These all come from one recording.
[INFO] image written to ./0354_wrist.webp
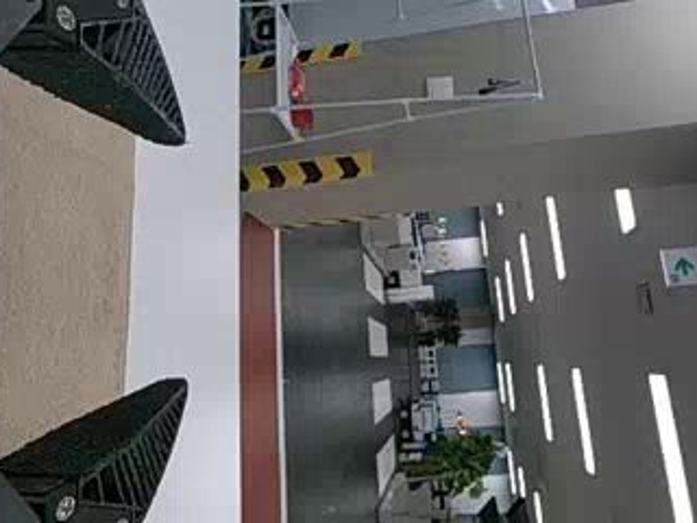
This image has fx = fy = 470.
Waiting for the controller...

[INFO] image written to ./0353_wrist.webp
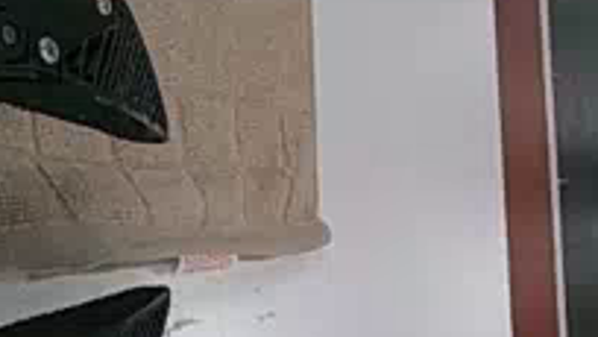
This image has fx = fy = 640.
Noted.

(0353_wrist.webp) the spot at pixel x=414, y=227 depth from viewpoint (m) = 0.41
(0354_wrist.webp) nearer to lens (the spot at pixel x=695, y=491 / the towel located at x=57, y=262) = towel located at x=57, y=262
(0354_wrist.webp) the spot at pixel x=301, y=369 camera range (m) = 3.63
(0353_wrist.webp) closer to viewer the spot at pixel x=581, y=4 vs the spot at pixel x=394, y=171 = spot at pixel x=394, y=171
